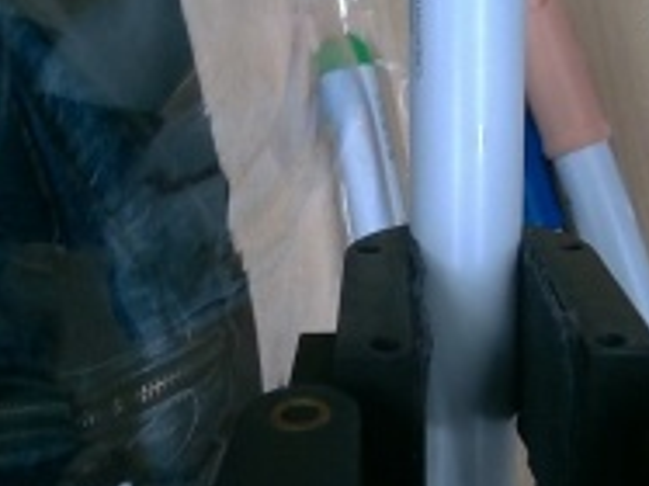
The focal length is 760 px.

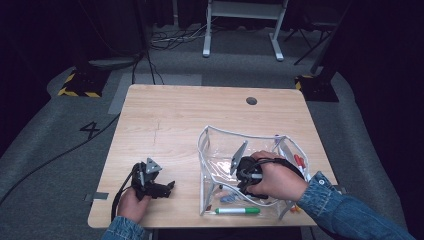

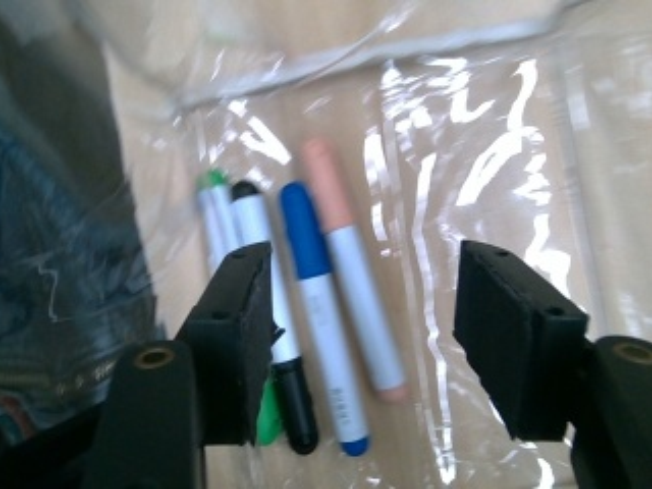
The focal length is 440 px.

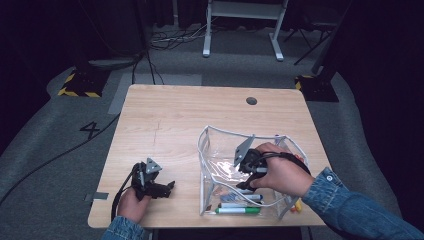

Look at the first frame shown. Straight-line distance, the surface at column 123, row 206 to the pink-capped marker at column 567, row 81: 16 centimeters.
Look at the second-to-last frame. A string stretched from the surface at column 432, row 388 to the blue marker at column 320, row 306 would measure 7 centimeters.
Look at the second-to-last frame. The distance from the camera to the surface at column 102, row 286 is 27 centimeters.
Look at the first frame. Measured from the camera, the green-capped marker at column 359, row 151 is 20 centimeters away.
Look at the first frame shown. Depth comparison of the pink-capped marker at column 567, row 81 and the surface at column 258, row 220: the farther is the surface at column 258, row 220.
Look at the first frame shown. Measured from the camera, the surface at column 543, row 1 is 19 centimeters away.
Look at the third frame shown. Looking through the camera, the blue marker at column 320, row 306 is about 21 centimeters away.
